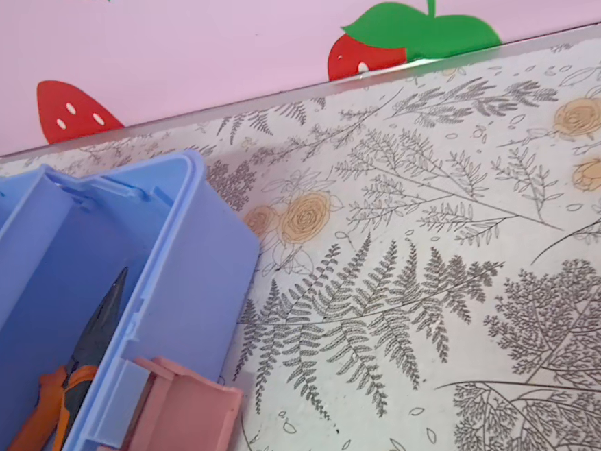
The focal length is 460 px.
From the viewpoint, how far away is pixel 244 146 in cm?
40.0

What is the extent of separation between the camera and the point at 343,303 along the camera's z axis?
10.02 inches

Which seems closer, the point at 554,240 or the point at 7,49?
the point at 554,240

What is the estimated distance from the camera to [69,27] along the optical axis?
499mm

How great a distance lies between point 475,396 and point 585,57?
0.202 metres

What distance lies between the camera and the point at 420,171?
0.277m

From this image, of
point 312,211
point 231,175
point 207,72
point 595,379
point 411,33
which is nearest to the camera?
point 595,379

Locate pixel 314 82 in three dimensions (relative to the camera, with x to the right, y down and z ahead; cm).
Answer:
(1.6, -12.0, 43.2)

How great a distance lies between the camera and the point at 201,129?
45.5 centimetres

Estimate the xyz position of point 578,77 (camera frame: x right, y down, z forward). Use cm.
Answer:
(16.2, -8.1, 25.2)

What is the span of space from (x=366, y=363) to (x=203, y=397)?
8.5 cm

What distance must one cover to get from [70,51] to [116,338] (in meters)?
0.403

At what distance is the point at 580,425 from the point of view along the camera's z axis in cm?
15.8

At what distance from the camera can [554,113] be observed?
0.247m

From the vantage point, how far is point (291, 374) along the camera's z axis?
24.7 centimetres

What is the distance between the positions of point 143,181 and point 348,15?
19.2 centimetres

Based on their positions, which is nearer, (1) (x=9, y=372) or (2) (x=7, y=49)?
(1) (x=9, y=372)

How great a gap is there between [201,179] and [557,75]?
215mm

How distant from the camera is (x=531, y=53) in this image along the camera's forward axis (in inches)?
11.16

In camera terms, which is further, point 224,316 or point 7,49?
point 7,49

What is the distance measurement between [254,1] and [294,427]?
30.8cm

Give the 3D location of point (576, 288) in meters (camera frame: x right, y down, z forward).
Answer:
(0.123, 0.026, 0.187)

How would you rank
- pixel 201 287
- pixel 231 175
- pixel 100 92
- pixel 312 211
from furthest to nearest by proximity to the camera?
pixel 100 92 → pixel 231 175 → pixel 312 211 → pixel 201 287
